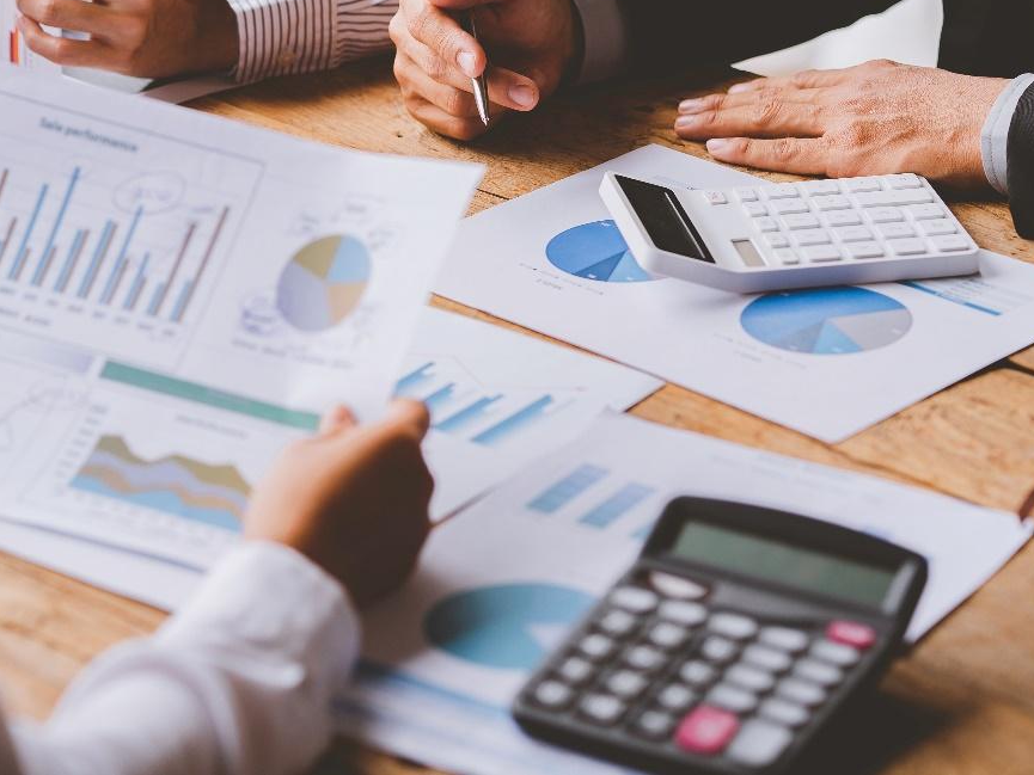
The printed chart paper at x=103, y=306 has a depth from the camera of 102.2 centimetres.
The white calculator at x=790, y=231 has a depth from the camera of 114.1 centimetres.
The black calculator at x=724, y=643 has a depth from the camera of 89.1 centimetres.
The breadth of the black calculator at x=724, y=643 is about 11.1 centimetres.
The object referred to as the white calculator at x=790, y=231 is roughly 17.8 centimetres long.
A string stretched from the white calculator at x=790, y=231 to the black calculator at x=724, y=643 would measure 30.4 centimetres.
